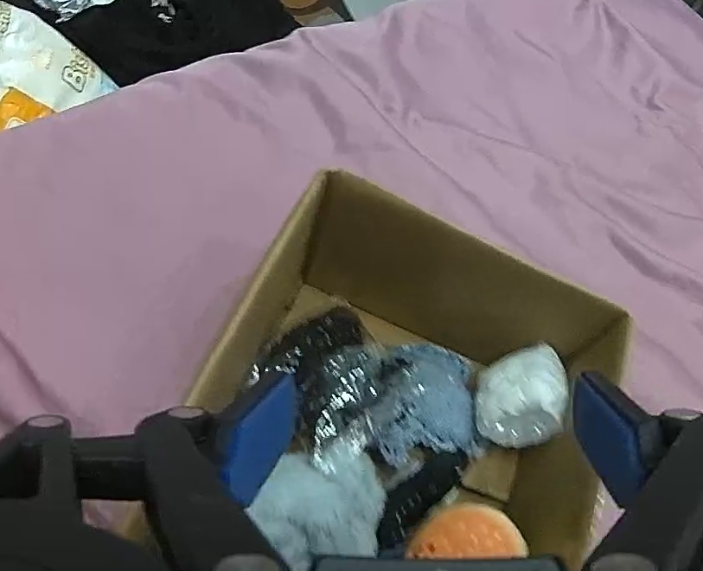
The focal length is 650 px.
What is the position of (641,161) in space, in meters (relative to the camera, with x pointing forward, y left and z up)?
(0.432, -0.211, 0.089)

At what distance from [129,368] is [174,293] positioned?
4.5 centimetres

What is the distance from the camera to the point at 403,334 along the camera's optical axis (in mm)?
334

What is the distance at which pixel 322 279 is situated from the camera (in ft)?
1.080

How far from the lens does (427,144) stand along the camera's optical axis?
0.398m

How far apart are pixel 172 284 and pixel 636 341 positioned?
0.876 ft

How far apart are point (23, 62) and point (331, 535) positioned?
566 mm

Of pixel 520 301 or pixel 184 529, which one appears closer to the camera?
pixel 184 529

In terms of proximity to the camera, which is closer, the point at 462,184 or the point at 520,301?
the point at 520,301

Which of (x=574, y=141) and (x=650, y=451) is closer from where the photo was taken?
(x=650, y=451)

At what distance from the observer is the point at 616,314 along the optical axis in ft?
0.860

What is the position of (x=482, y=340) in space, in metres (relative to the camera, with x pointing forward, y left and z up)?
(0.315, -0.064, -0.028)

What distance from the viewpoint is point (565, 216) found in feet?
1.298

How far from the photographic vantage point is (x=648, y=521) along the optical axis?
6.8cm

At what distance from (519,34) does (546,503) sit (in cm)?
36.2

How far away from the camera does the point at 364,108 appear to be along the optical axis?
15.19 inches

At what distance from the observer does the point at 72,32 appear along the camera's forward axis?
0.716m

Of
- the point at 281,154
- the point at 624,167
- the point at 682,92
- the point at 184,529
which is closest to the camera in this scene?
the point at 184,529

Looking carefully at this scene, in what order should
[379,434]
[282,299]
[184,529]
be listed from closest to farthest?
[184,529], [379,434], [282,299]

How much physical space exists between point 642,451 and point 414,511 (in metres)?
0.162

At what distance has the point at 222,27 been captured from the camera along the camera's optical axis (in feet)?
2.958

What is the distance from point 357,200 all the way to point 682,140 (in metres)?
0.323

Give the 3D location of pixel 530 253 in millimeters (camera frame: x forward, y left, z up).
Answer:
(376, -107, 19)
